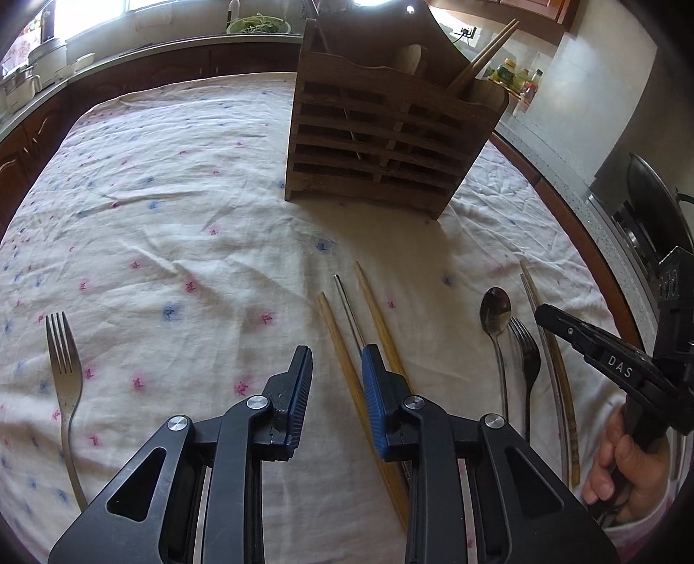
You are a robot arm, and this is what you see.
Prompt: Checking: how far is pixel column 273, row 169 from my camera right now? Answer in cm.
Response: Approximately 21.9 cm

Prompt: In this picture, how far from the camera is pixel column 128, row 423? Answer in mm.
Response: Approximately 92 mm

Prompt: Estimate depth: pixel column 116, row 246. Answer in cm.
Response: Approximately 14.3 cm

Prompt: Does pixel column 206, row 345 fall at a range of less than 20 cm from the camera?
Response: Yes

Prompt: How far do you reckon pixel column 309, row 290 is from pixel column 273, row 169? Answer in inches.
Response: Approximately 5.0 in

